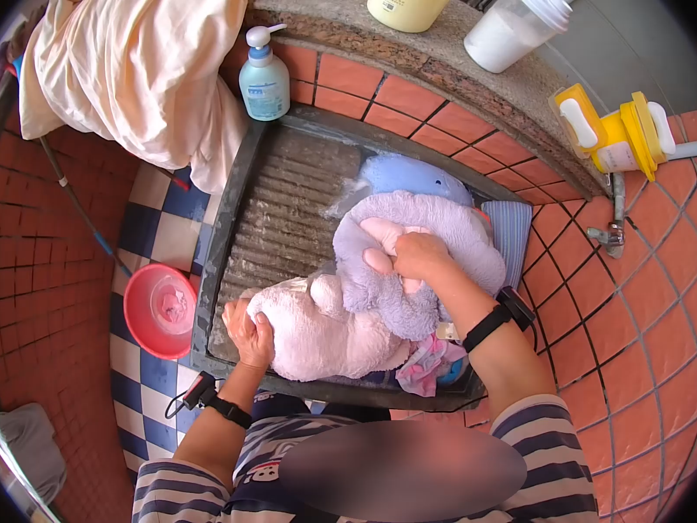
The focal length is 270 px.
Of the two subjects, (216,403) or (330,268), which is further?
(330,268)

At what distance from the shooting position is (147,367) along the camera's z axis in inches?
40.67

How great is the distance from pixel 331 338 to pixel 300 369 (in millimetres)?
72

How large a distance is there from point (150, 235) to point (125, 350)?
63.6 centimetres

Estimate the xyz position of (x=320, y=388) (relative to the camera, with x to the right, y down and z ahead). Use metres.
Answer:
(-0.054, 0.254, 0.490)

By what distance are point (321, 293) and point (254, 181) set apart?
257mm

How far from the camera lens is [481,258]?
0.415 meters

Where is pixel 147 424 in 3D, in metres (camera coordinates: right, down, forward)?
(-1.176, 0.963, 1.010)

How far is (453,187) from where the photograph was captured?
1.640 feet

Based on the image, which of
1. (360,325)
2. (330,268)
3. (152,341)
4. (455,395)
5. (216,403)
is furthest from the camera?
(152,341)

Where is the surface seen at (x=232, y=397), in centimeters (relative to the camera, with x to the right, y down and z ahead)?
(-17.9, 21.0, 34.6)

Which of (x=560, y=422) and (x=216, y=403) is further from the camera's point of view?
(x=216, y=403)

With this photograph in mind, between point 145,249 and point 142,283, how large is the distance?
19.1 centimetres

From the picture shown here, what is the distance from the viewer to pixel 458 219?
1.414 ft

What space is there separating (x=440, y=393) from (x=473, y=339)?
0.349 m

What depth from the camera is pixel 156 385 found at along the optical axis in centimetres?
105.6

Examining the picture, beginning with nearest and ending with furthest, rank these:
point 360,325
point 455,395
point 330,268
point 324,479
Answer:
1. point 324,479
2. point 360,325
3. point 330,268
4. point 455,395

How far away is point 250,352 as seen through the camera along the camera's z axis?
390 millimetres

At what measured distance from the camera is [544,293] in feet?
1.629

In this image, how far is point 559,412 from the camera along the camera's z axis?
0.173 m

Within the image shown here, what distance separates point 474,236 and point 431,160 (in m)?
0.200

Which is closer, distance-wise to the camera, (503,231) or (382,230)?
(382,230)

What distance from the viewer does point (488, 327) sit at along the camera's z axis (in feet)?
0.981
